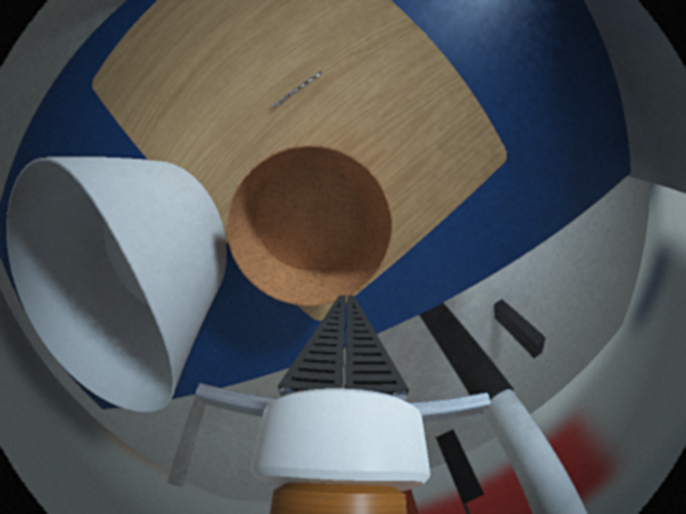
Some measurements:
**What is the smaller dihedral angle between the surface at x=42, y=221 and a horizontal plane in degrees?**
86 deg

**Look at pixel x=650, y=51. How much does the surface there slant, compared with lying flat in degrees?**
90 deg

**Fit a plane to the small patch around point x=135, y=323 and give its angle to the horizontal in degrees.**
86 deg

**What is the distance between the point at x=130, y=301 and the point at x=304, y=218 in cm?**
24.3cm

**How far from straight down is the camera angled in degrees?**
22 deg

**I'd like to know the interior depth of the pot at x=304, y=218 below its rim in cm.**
4.4cm

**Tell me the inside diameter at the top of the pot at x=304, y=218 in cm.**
12.4cm

